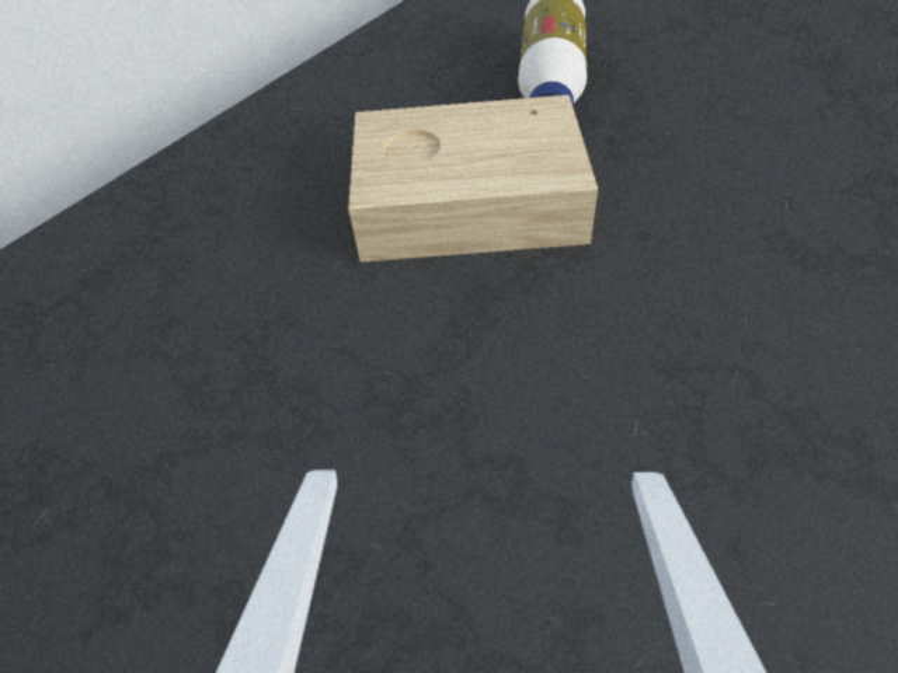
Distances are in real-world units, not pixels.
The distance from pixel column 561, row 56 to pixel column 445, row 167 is 134 mm.
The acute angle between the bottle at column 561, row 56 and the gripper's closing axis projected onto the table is 84°.
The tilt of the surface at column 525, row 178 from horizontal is 0°.
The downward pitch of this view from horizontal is 50°.
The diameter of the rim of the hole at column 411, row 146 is 34 mm.
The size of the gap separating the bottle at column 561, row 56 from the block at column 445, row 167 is 6 mm.
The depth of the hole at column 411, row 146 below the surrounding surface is 4 mm.
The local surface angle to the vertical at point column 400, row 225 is 0°.
